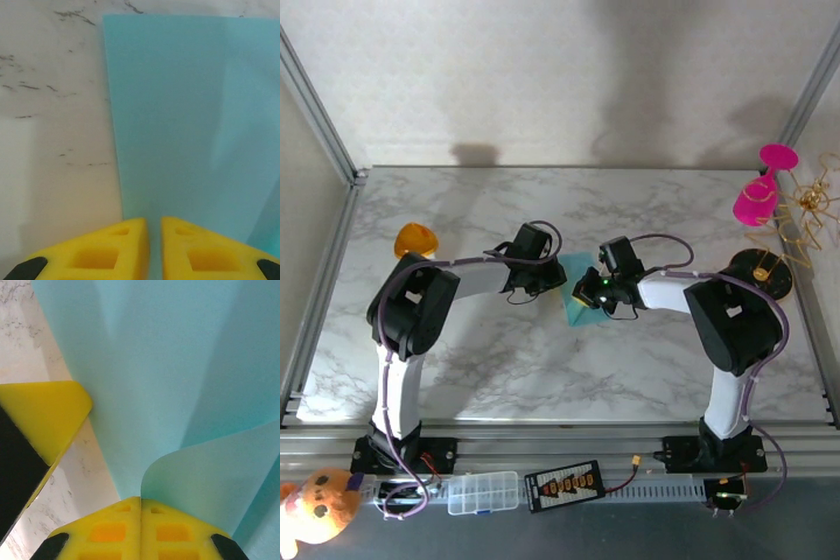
Prompt: Check the distance from my fingertips to the sheet at (206,118). A rough figure will do. Spell it out.
Response: forty-four millimetres

